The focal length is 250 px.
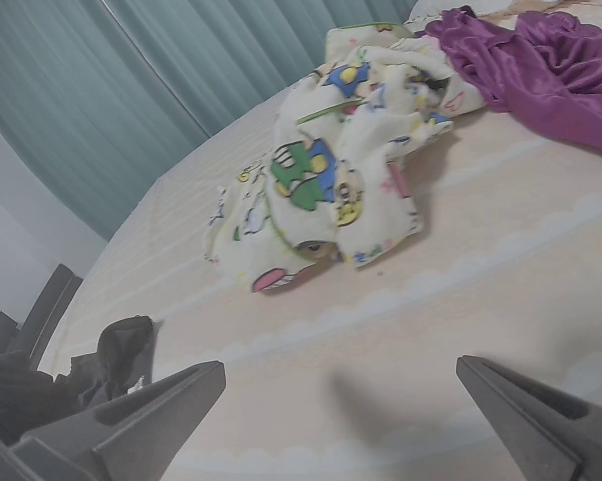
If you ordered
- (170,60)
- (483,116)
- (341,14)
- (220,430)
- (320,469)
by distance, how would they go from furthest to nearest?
(170,60) > (341,14) > (483,116) > (220,430) > (320,469)

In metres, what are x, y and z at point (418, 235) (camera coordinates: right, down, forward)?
(0.076, -0.003, 0.154)

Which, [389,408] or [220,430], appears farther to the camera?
[220,430]

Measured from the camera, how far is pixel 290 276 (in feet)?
0.571

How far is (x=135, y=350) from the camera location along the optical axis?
0.257 metres

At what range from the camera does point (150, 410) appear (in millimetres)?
54

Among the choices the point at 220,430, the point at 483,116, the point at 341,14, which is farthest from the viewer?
the point at 341,14

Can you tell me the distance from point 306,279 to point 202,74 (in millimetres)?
1580

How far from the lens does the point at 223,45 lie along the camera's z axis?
1172 millimetres

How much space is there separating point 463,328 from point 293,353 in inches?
3.92

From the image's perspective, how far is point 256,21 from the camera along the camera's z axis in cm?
108.5

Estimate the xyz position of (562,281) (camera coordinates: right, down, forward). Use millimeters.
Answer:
(124, 21, 84)

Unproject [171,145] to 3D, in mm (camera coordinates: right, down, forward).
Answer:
(-884, -631, 1588)

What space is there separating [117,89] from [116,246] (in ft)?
3.953

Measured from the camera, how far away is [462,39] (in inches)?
7.43

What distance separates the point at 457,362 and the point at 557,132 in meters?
0.182

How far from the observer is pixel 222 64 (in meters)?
1.244

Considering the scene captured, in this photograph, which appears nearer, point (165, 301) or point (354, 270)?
point (354, 270)

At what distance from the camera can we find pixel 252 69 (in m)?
1.268

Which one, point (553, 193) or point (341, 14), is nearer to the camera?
point (553, 193)

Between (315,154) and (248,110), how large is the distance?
1496mm

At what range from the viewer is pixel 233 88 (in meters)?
1.340
